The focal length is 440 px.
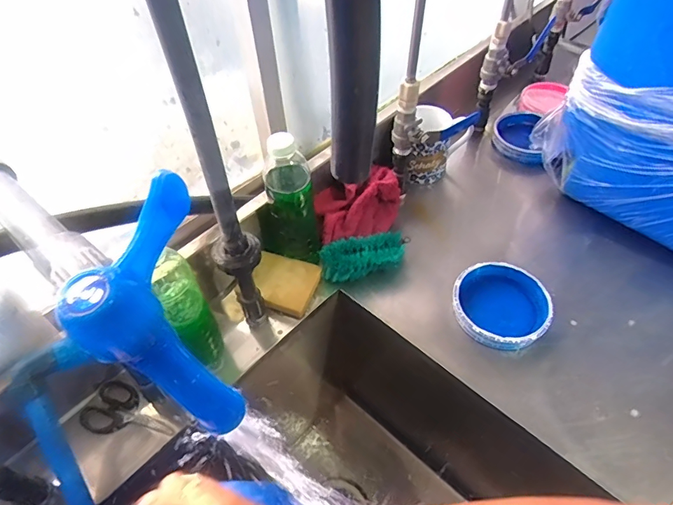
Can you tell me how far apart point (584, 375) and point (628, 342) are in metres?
0.09

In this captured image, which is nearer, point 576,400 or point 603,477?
point 603,477

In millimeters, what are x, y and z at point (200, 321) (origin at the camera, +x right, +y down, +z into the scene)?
(-155, 78, 504)

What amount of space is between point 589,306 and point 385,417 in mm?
432

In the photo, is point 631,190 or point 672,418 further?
point 631,190

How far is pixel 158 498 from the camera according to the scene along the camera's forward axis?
1.032 ft

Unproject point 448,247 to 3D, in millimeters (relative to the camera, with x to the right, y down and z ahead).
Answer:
(192, -8, 765)

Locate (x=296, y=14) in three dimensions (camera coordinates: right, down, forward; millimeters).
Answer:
(-55, -330, 618)

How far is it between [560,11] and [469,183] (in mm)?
379

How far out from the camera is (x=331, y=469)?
81.0 centimetres

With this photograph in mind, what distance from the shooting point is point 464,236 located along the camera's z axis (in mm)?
757

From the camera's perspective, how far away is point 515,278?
0.61 metres

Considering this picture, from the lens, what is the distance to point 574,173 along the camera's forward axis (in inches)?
26.61

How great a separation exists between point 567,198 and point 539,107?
8.79 inches

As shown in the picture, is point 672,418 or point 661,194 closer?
point 672,418

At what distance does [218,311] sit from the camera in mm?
633

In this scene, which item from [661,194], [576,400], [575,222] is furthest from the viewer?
[575,222]

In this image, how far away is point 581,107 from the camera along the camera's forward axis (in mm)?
610

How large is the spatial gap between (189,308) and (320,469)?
494 mm

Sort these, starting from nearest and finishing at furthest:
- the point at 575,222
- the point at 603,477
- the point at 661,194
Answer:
the point at 603,477
the point at 661,194
the point at 575,222

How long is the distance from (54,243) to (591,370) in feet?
1.91

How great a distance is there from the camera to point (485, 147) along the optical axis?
84.9cm

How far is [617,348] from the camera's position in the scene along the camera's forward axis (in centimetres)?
56.8
